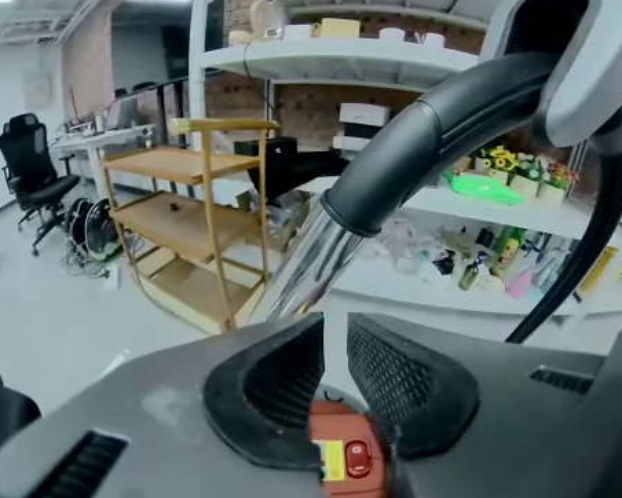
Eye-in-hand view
(1) Identify the one closer to the camera: the spot at column 190, row 158 or the spot at column 365, row 33. Answer in a sentence.
Solution: Comparing how far the spot at column 190, row 158 and the spot at column 365, row 33 are from the camera, the nearer is the spot at column 190, row 158.
(2) Is the spot at column 468, row 208 less than 40 centimetres out from the lens?
Solution: no
(3) Estimate the camera's range to the spot at column 196, row 297. Answer in a sentence.
Solution: Seen from the camera, the spot at column 196, row 297 lies at a depth of 94.1 centimetres.
(4) So how far is the spot at column 365, row 33 from the spot at column 285, row 219? Answer in a sentence.
Solution: Going straight from the spot at column 365, row 33 to the spot at column 285, row 219 covers 109.0 centimetres.
(5) Work out whether the spot at column 285, row 219 or the spot at column 208, row 277 is the more distant one. Answer in a sentence.
Solution: Between the spot at column 285, row 219 and the spot at column 208, row 277, the more distant from the lens is the spot at column 208, row 277.
(6) What's the distance to the spot at column 292, row 109 from the camera position? Answer in a sentence.
Solution: The distance from the camera to the spot at column 292, row 109 is 109.9 centimetres.
